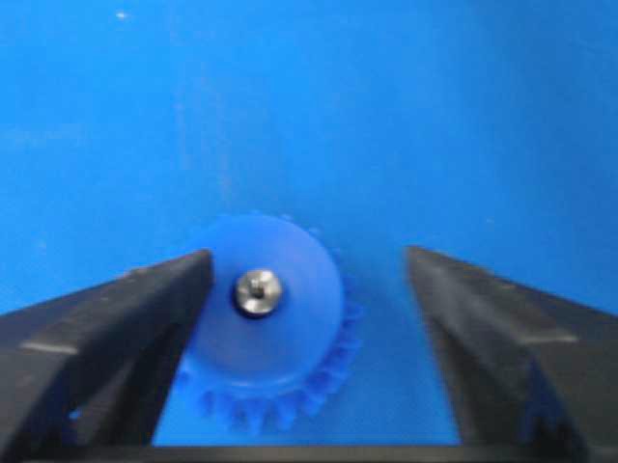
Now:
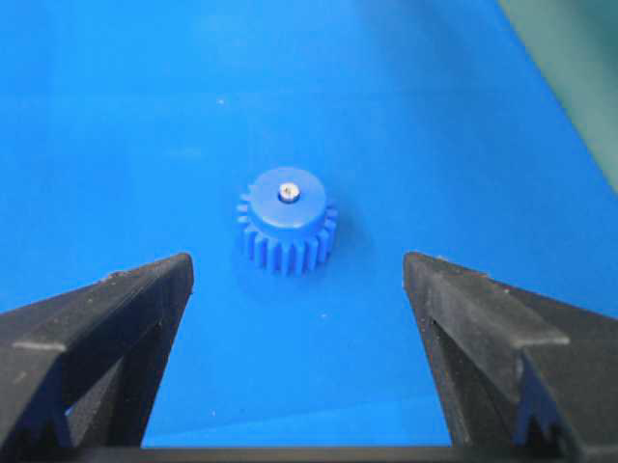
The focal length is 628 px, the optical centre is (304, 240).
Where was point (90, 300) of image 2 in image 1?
on the gripper
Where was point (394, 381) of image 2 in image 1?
out of view
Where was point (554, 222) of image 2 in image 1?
out of view
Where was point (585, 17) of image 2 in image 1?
out of view
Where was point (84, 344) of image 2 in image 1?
on the gripper
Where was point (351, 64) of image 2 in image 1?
out of view
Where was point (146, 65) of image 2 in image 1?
out of view
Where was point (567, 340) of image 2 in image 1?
on the gripper
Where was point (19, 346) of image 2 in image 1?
on the gripper
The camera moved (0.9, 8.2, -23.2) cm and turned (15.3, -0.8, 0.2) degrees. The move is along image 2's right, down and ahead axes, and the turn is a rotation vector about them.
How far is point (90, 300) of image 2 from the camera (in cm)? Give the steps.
In image 1: it moves with the camera, so can't triangulate
Depth by eye ≈ 11.1 cm
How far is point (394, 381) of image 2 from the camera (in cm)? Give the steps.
In image 1: out of view, so can't triangulate
Depth by eye ≈ 36.1 cm
